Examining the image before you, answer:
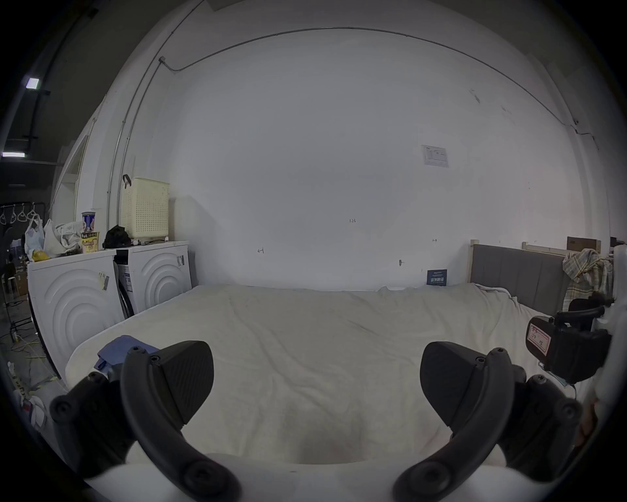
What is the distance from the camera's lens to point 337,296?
1.036 metres

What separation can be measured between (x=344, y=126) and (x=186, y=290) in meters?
1.692

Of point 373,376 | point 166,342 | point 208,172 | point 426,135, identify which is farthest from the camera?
point 208,172

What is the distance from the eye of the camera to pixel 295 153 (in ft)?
3.934

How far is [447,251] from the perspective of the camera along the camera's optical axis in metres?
1.140

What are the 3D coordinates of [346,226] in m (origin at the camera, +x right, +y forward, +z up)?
(0.215, 1.211, 0.165)

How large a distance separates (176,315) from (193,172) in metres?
1.225

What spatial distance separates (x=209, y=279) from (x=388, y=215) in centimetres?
145.4

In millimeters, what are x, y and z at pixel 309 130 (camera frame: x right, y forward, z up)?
(-34, 1169, 878)

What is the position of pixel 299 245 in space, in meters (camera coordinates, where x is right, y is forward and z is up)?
(-0.098, 1.258, 0.039)

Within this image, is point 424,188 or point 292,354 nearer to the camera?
point 292,354

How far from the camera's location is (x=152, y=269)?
2.838 feet

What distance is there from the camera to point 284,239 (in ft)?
4.152

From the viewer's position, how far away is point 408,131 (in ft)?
3.540

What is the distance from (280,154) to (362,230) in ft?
2.607

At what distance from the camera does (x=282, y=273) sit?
1.288 m

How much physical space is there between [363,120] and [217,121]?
123.1cm

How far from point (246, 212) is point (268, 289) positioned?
578 mm

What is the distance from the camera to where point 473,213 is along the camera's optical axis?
1.078 m

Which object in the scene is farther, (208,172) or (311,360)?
(208,172)

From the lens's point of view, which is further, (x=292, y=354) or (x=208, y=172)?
(x=208, y=172)

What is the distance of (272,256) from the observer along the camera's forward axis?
50.68 inches

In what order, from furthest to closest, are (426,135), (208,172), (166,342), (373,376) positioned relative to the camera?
(208,172), (426,135), (166,342), (373,376)
